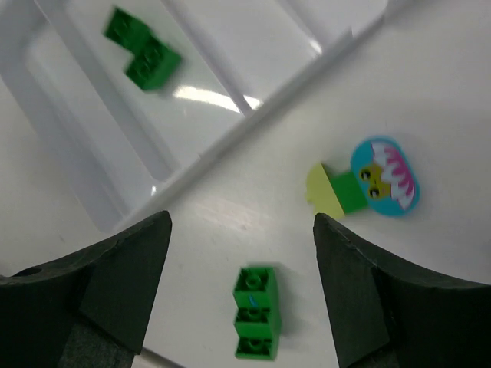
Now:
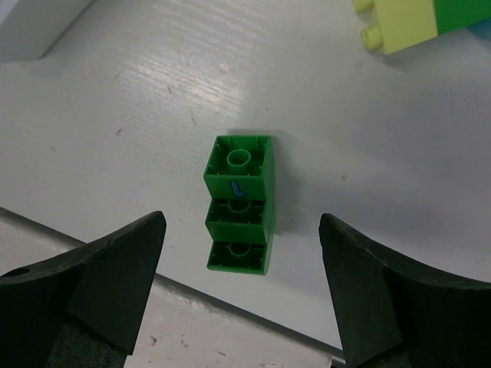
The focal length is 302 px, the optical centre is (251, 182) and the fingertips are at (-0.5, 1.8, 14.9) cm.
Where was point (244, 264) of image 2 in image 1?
[259, 352]
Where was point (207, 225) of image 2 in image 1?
[235, 326]
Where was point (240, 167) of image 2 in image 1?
[254, 286]
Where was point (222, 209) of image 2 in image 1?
[244, 314]
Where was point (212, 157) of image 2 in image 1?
[237, 281]
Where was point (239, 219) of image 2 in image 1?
[254, 320]
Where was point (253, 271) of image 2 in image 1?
[265, 357]
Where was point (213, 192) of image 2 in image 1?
[238, 303]
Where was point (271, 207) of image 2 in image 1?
[277, 315]
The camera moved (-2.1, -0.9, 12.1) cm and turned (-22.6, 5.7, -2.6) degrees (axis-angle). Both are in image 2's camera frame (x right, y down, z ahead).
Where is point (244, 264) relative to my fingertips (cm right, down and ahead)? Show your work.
In image 1: (259, 352)
Lens distortion: too large to triangulate
Estimated depth ≈ 16.8 cm
Right of the camera = (x - centre x) * depth / focal length = (244 - 251) * 16.8 / 302 = -0.4 cm
Down from the camera = (y - centre y) * depth / focal length = (264 - 182) * 16.8 / 302 = 4.6 cm
From the fingertips = (right, down, depth) - fingertips = (-0.4, 4.6, 16.8) - (-0.5, 1.8, 14.9) = (0.1, 2.8, 1.9) cm
Between the fingers? no
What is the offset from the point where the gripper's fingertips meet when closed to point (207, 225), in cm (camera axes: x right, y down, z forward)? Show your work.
In image 1: (235, 326)
Lens distortion: small
Corrected for the turn = (235, 326) rotated by (22.6, -5.7, 2.6) degrees = (204, 197)
Parallax in y = 197 - 225 = -28 px
Pixels from centre = 197 - 182 = 15 px
Depth = (focal length * move down - pixels from centre * move ahead) / parallax = (302 * (-0.9) - 15 * 12.1) / (-28) = (-271.8 - 181.5) / (-28) = -453.3 / (-28) = 16.2 cm
Right of the camera = (x - centre x) * depth / focal length = (207 - 251) * 16.2 / 302 = -2.4 cm
Down from the camera = (y - centre y) * depth / focal length = (225 - 182) * 16.2 / 302 = 2.3 cm
From the fingertips = (right, down, depth) - fingertips = (-2.4, 2.3, 16.2) - (-0.5, 1.8, 14.9) = (-1.9, 0.5, 1.3) cm
Between the fingers? maybe
